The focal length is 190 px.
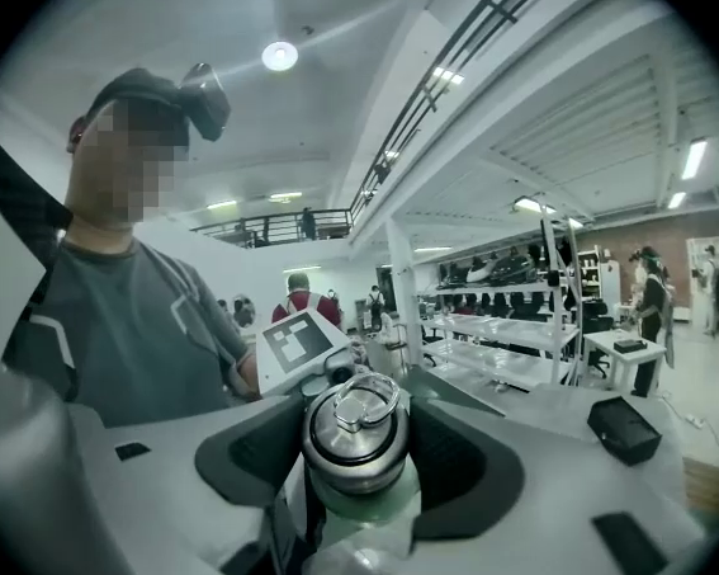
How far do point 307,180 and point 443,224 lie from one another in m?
4.607

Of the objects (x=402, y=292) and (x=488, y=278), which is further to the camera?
(x=402, y=292)

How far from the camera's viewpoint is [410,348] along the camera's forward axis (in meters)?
2.835

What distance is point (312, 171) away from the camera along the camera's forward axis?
5.493 m

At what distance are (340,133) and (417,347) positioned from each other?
16.447 feet

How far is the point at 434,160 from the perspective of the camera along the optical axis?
1.752 meters

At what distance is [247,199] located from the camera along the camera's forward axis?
6.075 metres

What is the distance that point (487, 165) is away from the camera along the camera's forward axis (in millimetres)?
1720

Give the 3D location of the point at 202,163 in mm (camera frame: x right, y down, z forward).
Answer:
(-4093, -3364, 3771)

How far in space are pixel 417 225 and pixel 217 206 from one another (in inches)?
258.92

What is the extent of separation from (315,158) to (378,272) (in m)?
4.140

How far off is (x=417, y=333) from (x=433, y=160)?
2.313m

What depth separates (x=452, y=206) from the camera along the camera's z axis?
11.072ft

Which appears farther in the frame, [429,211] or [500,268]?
[429,211]

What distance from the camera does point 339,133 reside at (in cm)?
403.5

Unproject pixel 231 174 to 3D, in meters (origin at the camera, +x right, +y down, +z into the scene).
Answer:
(-3.722, -3.384, 4.642)

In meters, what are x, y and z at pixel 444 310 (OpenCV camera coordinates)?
(1.347, 0.349, 2.879)

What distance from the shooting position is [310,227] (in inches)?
228.55

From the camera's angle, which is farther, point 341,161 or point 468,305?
point 341,161

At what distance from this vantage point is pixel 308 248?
519.8 centimetres

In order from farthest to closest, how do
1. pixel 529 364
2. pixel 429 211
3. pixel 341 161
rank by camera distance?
pixel 341 161, pixel 429 211, pixel 529 364

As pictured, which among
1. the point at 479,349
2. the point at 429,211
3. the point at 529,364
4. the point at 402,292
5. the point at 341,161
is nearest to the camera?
the point at 529,364

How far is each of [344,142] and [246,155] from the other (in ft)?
8.403
